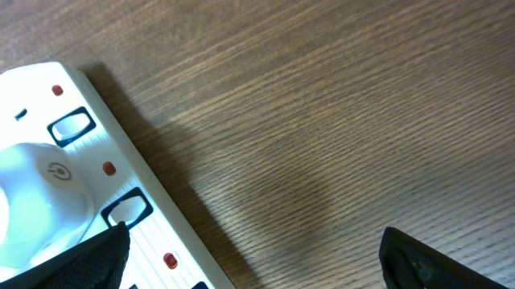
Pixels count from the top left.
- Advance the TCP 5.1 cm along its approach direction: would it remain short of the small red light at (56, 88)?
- Yes.
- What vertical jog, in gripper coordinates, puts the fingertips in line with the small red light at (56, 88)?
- 0.04 m up.
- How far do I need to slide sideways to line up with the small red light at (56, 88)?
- 0.11 m left.
